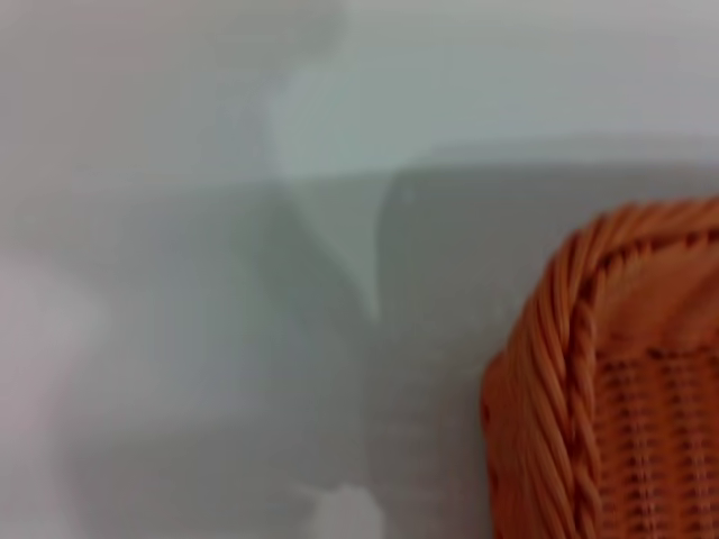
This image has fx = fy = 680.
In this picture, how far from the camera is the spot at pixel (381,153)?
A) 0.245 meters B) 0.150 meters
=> A)
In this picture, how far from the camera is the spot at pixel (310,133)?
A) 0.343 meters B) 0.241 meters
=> B)
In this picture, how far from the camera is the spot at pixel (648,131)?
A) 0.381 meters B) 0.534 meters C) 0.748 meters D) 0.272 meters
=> D)
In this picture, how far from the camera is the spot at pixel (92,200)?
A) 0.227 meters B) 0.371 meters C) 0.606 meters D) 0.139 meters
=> A)
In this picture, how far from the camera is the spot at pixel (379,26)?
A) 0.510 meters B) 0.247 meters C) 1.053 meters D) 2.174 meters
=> B)
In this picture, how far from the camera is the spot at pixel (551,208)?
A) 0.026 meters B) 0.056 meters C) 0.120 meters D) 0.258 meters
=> D)
